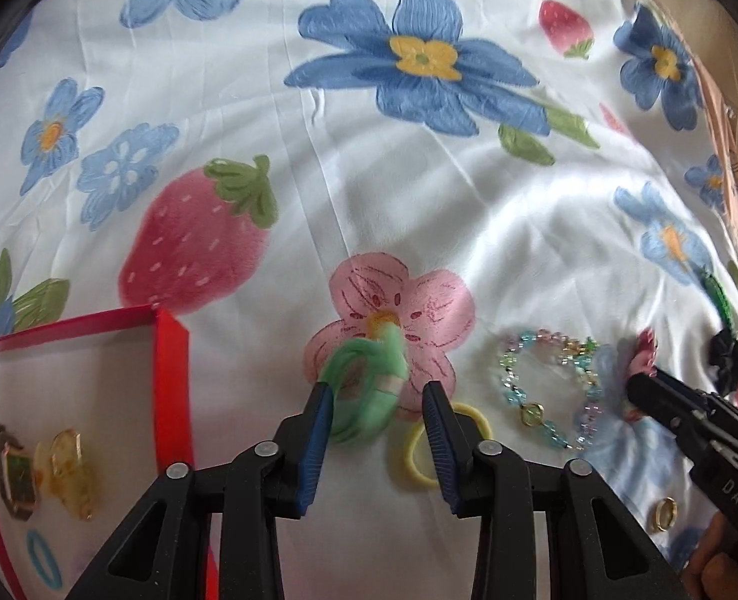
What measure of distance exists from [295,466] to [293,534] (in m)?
0.05

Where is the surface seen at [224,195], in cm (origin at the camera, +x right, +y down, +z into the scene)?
(-8.7, -6.3, 16.4)

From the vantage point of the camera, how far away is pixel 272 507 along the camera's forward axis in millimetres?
63

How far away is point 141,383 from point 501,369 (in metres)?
0.15

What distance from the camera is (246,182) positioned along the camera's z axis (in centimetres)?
16.7

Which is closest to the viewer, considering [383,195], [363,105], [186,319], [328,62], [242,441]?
[242,441]

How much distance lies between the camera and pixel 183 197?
6.47 inches

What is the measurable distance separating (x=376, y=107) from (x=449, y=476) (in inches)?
9.50

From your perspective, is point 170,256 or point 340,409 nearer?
point 340,409

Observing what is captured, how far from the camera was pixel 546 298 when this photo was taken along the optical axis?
0.14m

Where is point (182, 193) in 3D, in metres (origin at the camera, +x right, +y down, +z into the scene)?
(-0.122, -0.070, 0.166)

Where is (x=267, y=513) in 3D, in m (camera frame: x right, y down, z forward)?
(-0.024, 0.050, 0.057)

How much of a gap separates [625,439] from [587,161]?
23.4 cm

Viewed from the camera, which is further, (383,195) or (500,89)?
(500,89)

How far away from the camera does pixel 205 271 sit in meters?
0.15

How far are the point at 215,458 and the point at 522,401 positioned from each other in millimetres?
135

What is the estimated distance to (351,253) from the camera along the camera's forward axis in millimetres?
150

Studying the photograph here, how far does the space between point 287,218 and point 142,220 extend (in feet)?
0.36

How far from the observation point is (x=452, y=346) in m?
0.13

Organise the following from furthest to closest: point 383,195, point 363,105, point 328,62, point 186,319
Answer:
point 328,62 → point 363,105 → point 383,195 → point 186,319

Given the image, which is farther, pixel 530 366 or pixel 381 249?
pixel 381 249

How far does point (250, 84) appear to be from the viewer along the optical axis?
215 millimetres

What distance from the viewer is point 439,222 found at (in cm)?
15.6
